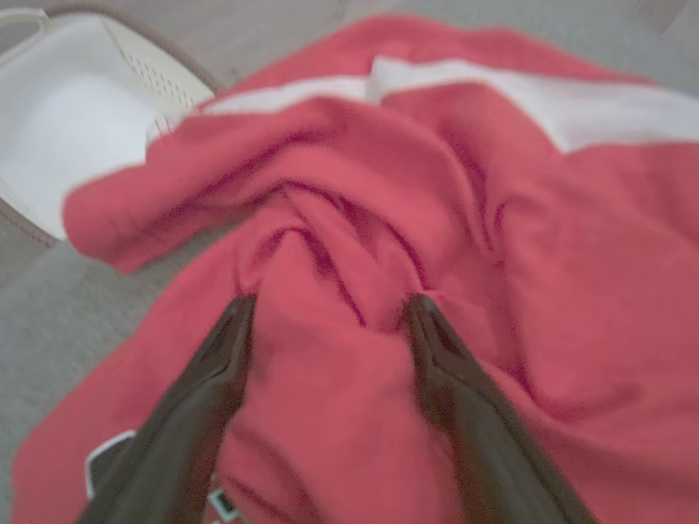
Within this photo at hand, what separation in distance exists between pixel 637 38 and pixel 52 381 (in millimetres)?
292

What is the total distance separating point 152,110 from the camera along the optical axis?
1.432 ft

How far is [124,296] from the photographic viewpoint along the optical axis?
12.3 centimetres

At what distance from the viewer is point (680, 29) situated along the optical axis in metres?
0.85

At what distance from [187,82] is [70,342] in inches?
14.65

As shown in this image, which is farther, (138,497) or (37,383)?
(37,383)

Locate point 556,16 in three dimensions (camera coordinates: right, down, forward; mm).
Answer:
(102, -122, 197)

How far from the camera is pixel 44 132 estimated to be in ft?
1.32

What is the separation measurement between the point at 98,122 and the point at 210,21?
370 millimetres

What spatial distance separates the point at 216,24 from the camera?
673mm

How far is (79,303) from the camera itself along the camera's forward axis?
12.0cm

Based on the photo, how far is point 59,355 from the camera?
4.42 inches

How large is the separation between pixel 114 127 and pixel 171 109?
0.215 feet

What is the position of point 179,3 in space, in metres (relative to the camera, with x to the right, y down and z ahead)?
(-0.301, -0.459, 0.676)

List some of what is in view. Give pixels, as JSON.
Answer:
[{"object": "garment", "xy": [537, 289]}]

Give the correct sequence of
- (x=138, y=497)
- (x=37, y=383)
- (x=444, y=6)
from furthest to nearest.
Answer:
1. (x=444, y=6)
2. (x=37, y=383)
3. (x=138, y=497)

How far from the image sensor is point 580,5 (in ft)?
0.68

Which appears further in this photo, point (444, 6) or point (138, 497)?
point (444, 6)
